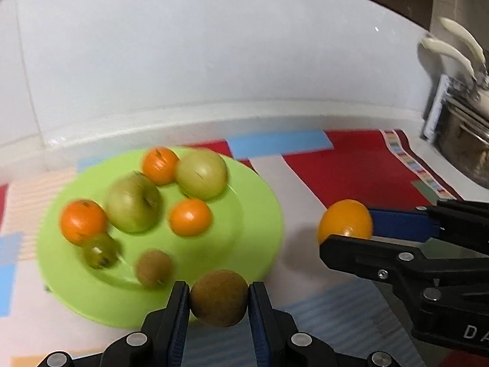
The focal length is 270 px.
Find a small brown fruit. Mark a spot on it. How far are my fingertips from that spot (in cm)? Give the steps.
Where the fingertips would meet: pixel (217, 290), depth ≈ 13.1 cm
Small brown fruit: pixel (219, 303), depth ≈ 10.9 cm
Ahead = object depth - fingertip depth = 10.9 - 13.1 = -2.2 cm
Right of the fingertips ≈ 0.1 cm
Down from the fingertips ≈ 0.0 cm
Total distance = sqrt(ahead^2 + right^2 + down^2) = sqrt((-2.2)^2 + 0.1^2 + 0.0^2) = 2.2 cm
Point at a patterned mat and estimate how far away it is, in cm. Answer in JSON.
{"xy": [375, 173], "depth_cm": 32.0}
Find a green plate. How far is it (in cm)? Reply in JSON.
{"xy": [261, 204], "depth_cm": 24.0}
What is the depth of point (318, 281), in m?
0.20
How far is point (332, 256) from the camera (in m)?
0.13
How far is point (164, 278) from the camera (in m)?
0.18
